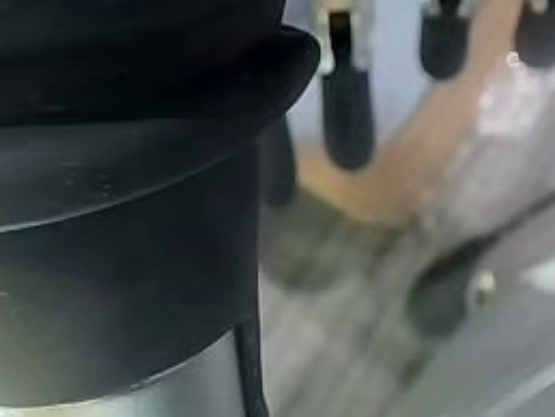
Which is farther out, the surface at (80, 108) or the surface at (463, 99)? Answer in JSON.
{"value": "surface at (463, 99)"}

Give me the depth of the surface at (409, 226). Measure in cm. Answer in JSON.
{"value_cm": 56.7}

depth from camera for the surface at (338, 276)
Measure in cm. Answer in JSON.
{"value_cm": 59.4}

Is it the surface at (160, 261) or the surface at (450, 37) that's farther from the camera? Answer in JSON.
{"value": "surface at (450, 37)"}

